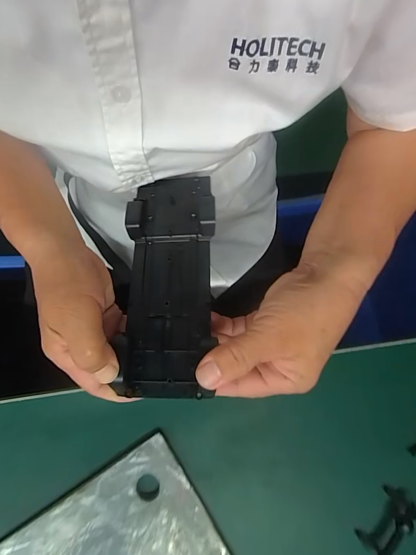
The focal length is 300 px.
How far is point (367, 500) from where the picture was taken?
10.32 inches

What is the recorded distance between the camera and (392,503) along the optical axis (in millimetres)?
259

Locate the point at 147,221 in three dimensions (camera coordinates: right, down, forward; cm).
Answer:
(-5.7, -5.2, 27.3)

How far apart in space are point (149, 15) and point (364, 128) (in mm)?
224

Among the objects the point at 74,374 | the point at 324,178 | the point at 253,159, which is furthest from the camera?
the point at 324,178

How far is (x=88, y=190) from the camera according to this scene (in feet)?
1.23

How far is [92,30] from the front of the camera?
16.1 cm

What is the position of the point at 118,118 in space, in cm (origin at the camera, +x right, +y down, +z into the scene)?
(-6.6, -11.6, 21.4)

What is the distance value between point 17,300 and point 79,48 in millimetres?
837

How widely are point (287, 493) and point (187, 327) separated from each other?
155 mm

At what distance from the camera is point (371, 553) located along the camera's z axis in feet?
0.82

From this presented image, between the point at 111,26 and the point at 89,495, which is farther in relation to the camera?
the point at 89,495

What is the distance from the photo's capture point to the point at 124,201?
380 millimetres

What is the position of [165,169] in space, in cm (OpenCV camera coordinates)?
(-4.0, -9.8, 27.0)

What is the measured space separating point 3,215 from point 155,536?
27.3 centimetres

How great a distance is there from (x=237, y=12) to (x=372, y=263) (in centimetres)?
17.3

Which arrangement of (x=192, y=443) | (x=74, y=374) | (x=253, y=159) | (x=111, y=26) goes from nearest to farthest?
(x=111, y=26) → (x=74, y=374) → (x=192, y=443) → (x=253, y=159)

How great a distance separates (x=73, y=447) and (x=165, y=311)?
0.13 m

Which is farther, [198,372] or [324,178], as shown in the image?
[324,178]

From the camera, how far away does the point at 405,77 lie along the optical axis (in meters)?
0.21

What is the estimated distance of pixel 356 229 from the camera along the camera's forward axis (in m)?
0.23

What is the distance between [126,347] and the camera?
22.6 centimetres
